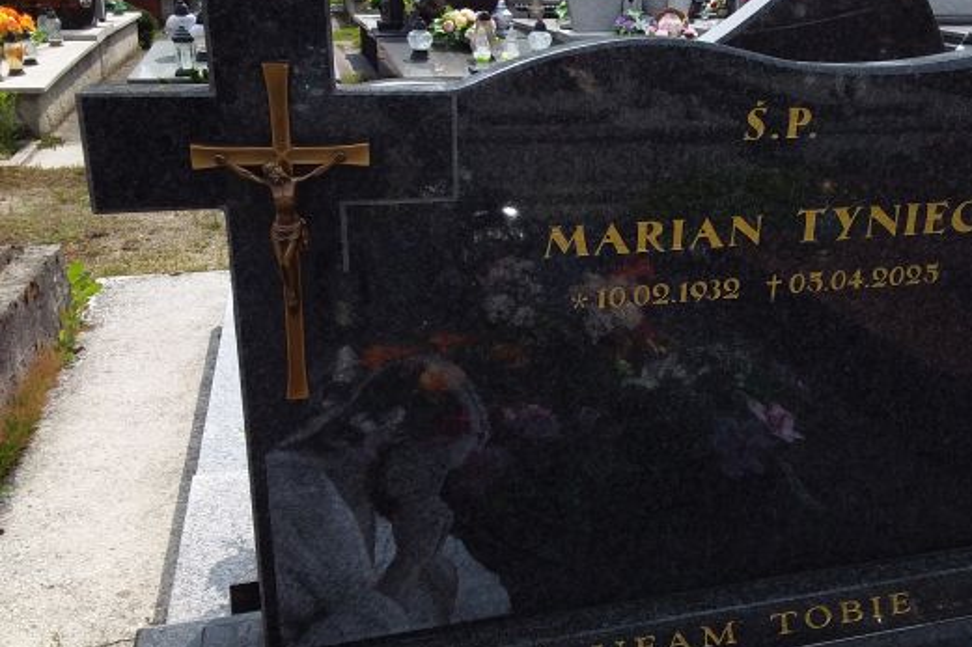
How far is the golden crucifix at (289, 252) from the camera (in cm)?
99.2
